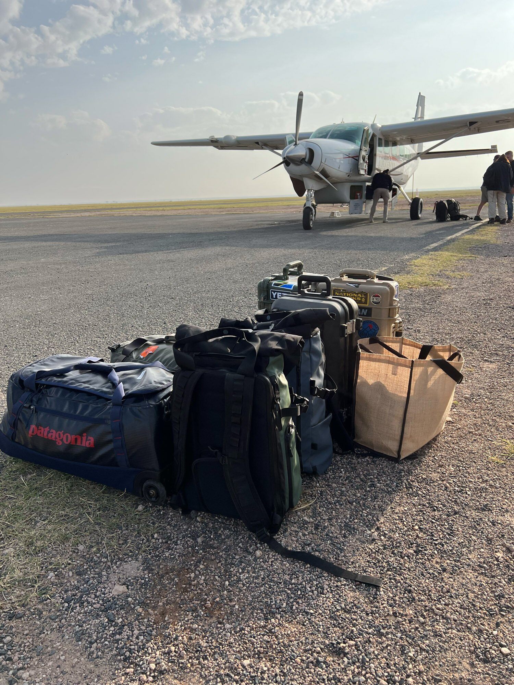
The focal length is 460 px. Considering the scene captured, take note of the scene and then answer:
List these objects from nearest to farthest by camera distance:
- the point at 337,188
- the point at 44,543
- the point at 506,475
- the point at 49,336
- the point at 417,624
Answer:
1. the point at 417,624
2. the point at 44,543
3. the point at 506,475
4. the point at 49,336
5. the point at 337,188

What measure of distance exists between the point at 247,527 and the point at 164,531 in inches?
16.3

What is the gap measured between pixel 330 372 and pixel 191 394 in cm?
101

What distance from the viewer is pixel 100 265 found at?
10.9 m

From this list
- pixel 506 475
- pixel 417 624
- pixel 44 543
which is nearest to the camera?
pixel 417 624

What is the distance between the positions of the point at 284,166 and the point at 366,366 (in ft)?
50.3

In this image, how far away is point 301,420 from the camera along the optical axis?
253cm

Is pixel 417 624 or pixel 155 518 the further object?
pixel 155 518

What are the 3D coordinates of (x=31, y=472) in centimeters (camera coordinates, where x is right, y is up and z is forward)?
(-132, -76, 270)

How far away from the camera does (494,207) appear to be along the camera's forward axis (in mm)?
16094

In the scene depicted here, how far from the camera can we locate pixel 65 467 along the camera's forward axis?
255cm

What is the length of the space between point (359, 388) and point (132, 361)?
5.06 feet

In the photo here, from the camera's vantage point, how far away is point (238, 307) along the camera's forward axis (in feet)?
20.8

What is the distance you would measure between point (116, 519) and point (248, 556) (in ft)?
2.33

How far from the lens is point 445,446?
2.93m

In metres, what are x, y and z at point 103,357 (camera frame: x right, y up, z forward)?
(-1.50, -0.15, 4.55)

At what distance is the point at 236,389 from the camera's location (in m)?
2.11

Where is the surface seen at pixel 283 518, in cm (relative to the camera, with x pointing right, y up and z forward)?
(13, -84, 222)

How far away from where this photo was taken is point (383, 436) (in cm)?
279

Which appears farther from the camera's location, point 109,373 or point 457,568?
point 109,373

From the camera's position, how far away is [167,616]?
1.78m

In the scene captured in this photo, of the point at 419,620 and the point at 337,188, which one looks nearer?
the point at 419,620

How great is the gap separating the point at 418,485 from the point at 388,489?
0.18 metres
